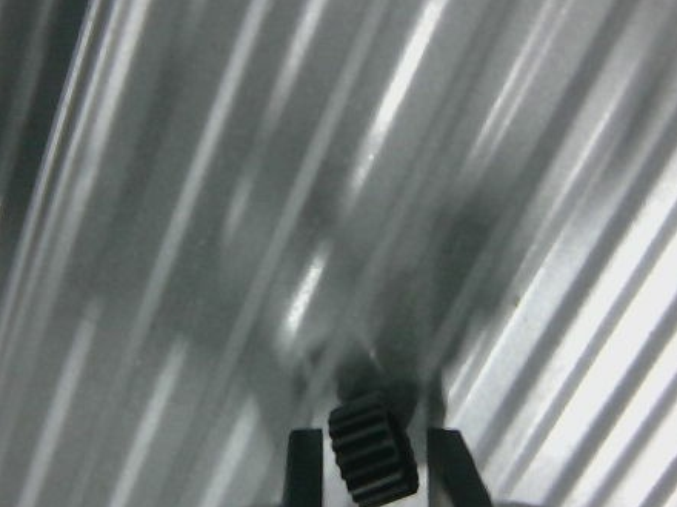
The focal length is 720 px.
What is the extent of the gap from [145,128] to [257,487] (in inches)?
3.37

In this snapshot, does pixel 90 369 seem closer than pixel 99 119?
No

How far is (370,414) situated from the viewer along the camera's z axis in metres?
0.149

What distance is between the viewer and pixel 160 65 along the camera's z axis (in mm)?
133

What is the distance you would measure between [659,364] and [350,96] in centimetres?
8.6

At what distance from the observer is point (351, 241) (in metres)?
0.145

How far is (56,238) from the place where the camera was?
0.480ft

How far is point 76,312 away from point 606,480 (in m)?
0.122

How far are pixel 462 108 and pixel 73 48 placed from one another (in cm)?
7.4

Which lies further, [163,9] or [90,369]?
[90,369]

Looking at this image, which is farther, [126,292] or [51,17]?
[126,292]

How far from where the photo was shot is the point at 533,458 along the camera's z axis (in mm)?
161

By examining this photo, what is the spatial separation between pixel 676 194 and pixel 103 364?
12.3cm

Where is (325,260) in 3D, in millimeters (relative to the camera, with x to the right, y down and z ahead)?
(-3, 1, 146)

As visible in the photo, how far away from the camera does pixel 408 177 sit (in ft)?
0.458

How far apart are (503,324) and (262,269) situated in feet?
0.168

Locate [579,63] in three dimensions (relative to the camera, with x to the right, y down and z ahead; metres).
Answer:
(0.044, -0.035, 0.131)

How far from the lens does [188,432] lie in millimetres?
162

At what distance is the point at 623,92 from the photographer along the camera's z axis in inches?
5.22

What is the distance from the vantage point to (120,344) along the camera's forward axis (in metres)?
0.155

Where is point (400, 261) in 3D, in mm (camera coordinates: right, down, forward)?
(13, 2, 146)
